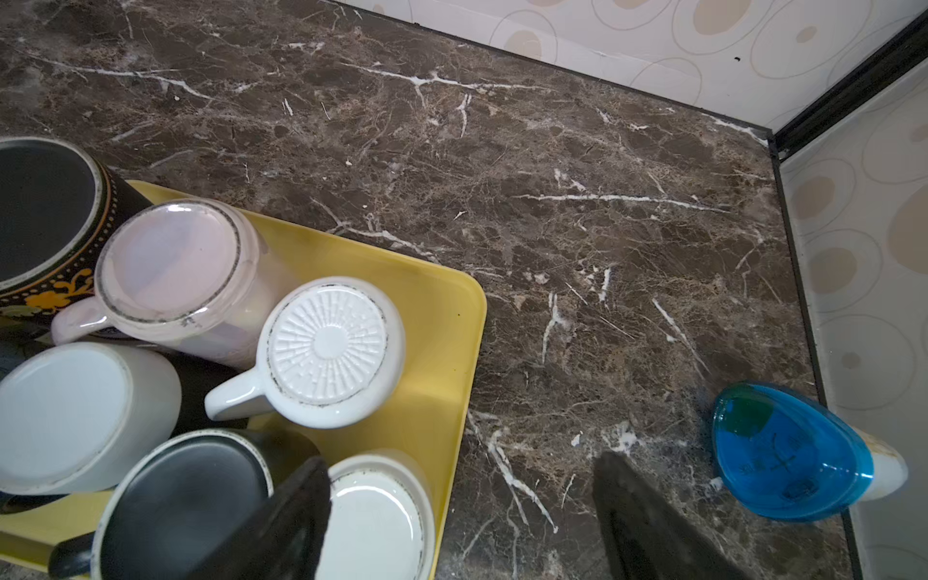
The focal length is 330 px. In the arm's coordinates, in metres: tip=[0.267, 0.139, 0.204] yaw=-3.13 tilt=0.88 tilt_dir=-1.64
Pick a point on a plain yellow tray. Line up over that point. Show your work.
Plain yellow tray: pixel (417, 424)
Going straight down, the gripper lands at: (437, 450)
Gap right in the picture ≈ -0.018 m
Gap up in the picture ≈ 0.019 m
Picture right, in the arm's axes = (cos(yaw), sin(yaw)) = (cos(-3.13), sin(-3.13)) = (-1.000, -0.012)
Picture up, in the arm's axes = (-sin(yaw), cos(yaw)) = (0.012, -1.000)
Move = gap right * picture right + gap up * picture up = -0.018 * (-1.000, -0.012) + 0.019 * (0.012, -1.000) = (0.018, -0.019) m
Target = tip + move = (0.267, 0.139) + (0.018, -0.019) = (0.285, 0.120) m
Length of the move = sqrt(0.018^2 + (-0.019)^2) = 0.026 m
Lined up before the move (within 0.02 m)? 0.026 >= 0.02, so no
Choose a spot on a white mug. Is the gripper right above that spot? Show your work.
White mug: pixel (326, 371)
Going straight down, the gripper lands at: (437, 450)
Gap right in the picture ≈ -0.071 m
Gap up in the picture ≈ 0.045 m
Picture right, in the arm's axes = (cos(yaw), sin(yaw)) = (cos(-3.13), sin(-3.13)) = (-1.000, -0.012)
Picture up, in the arm's axes = (-sin(yaw), cos(yaw)) = (0.012, -1.000)
Move = gap right * picture right + gap up * picture up = -0.071 * (-1.000, -0.012) + 0.045 * (0.012, -1.000) = (0.072, -0.044) m
Target = tip + move = (0.267, 0.139) + (0.072, -0.044) = (0.339, 0.095) m
Length of the move = sqrt(0.072^2 + (-0.044)^2) = 0.084 m
Lined up (within 0.02 m)? 0.084 >= 0.02, so no
